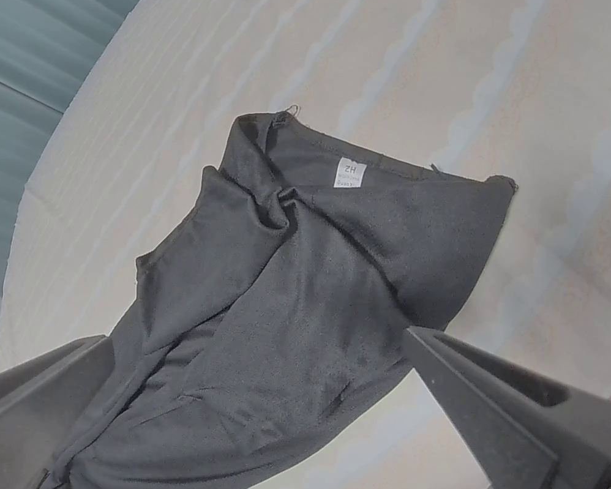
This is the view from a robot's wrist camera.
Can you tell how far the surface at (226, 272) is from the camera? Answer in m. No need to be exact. Approximately 0.23 metres.
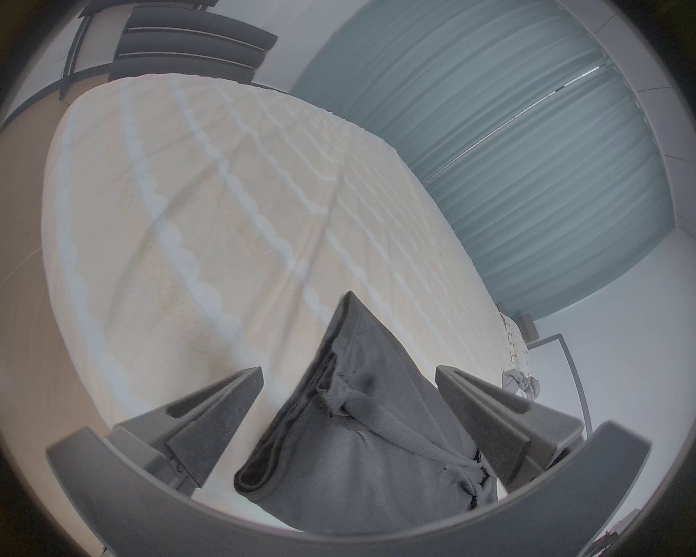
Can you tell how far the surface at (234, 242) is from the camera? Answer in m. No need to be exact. Approximately 0.13 metres.
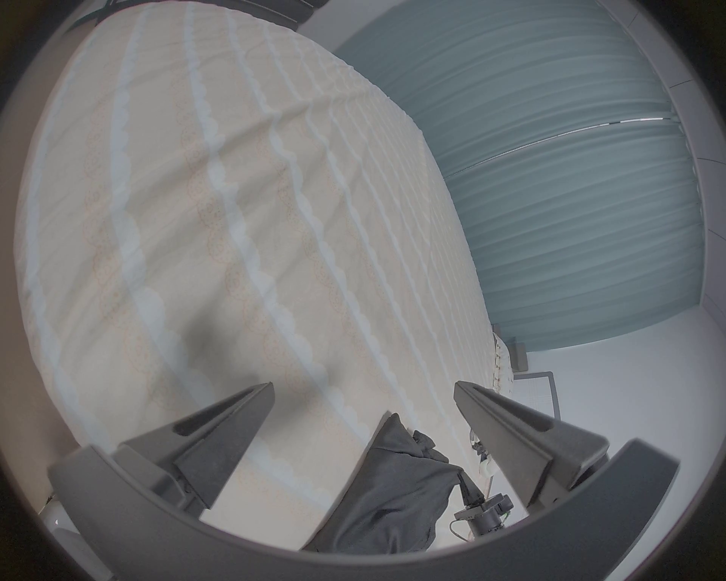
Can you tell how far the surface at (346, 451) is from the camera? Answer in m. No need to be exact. Approximately 0.16 metres.
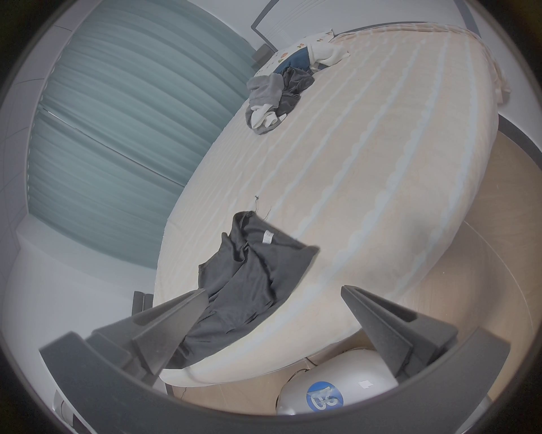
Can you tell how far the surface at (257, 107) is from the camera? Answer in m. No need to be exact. Approximately 0.39 metres.
